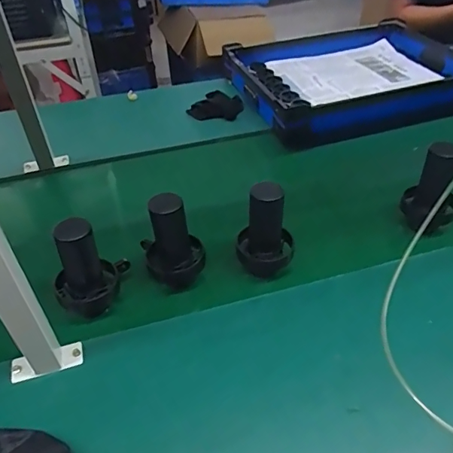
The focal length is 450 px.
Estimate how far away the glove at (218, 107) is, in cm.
120.2
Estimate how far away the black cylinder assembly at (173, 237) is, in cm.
73.9
